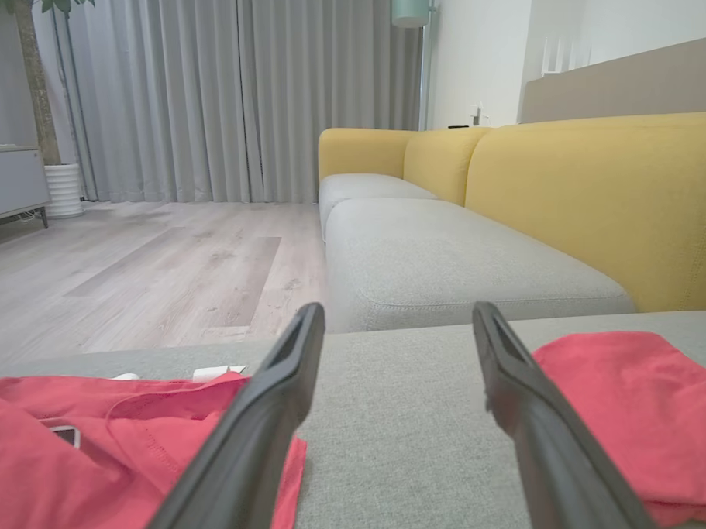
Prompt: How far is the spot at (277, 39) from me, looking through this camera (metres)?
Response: Approximately 3.274 m.

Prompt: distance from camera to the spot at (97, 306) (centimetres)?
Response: Approximately 141.2 cm.

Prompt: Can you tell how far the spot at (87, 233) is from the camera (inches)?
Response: Approximately 94.2 in.

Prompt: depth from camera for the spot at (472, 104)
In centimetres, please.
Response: Approximately 231.0 cm.

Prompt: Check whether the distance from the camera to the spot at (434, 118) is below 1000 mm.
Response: No.

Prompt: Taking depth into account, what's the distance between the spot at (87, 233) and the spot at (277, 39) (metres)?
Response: Approximately 2.116 m.

